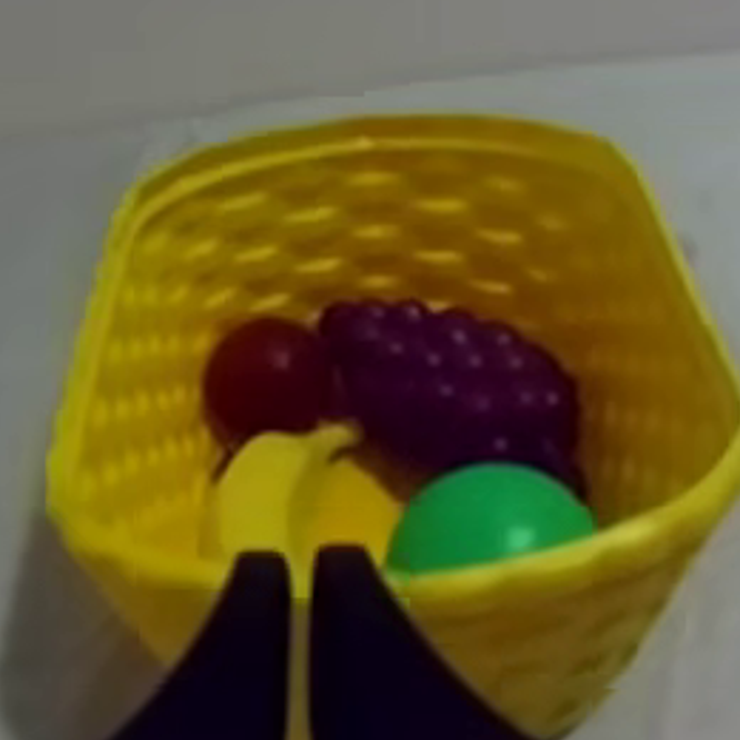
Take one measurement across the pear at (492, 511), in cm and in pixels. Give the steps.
Actual span ~ 5.5 cm
Edges: (395, 528), (575, 498)
Span in pixels = sqrt((575 - 395)**2 + (528 - 498)**2) = 182 px
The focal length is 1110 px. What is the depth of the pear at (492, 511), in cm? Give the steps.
Depth = focal length * actual span / span in pixels = 1110 * 5.5 / 182 = 33.5 cm
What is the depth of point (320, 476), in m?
0.39
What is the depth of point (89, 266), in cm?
55.3
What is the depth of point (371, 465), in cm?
39.5
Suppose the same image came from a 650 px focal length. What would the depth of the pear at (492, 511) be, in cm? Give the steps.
Depth = focal length * actual span / span in pixels = 650 * 5.5 / 182 = 19.6 cm
